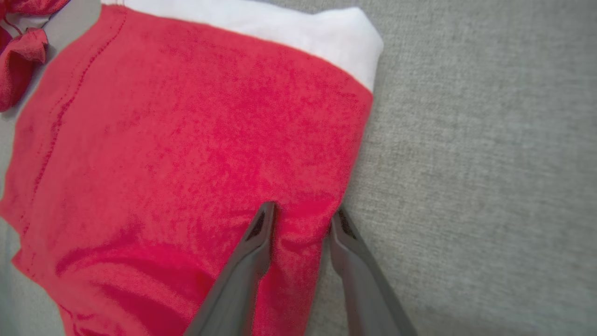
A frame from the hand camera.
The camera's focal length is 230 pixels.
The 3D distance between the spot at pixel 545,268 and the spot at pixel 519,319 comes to 1.8 centimetres.
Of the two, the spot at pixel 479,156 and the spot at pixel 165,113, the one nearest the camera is the spot at pixel 479,156.
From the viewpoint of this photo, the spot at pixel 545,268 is 6.8 centimetres away.
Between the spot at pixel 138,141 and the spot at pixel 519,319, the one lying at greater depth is the spot at pixel 138,141.
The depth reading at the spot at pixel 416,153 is 9.3 centimetres.
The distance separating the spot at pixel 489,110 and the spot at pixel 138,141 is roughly 18.0 centimetres.
